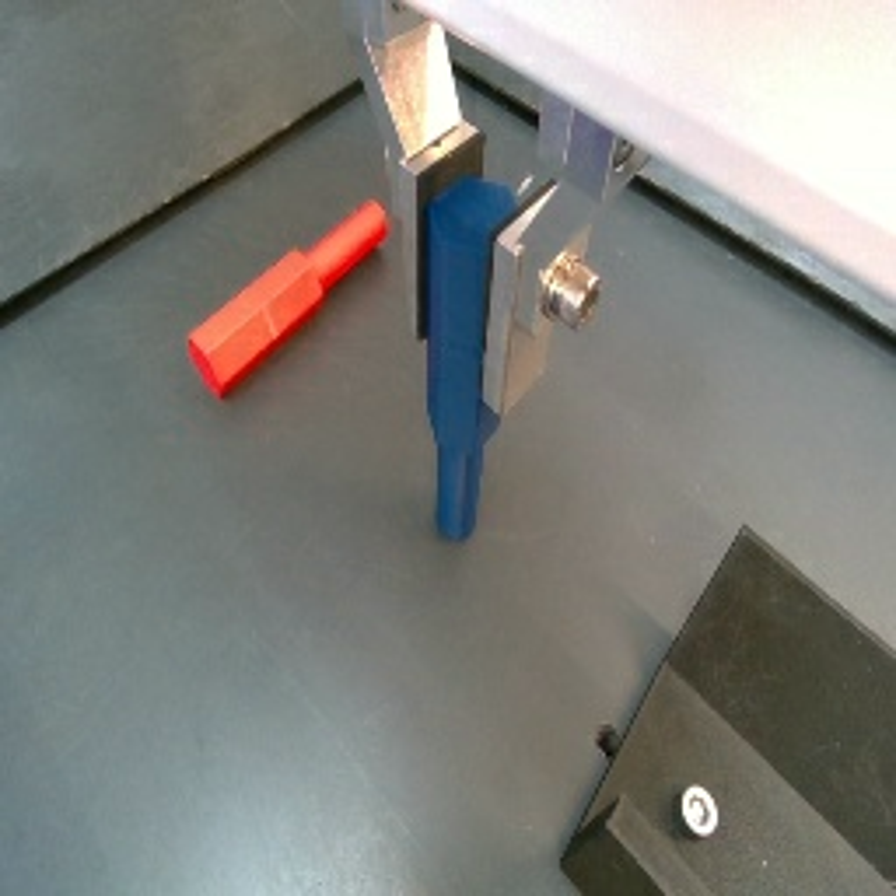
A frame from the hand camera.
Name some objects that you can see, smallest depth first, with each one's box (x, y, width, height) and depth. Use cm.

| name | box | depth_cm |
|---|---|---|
| black metal block | [564, 532, 332, 364] | 15.9 |
| red plastic peg | [189, 203, 199, 196] | 22.7 |

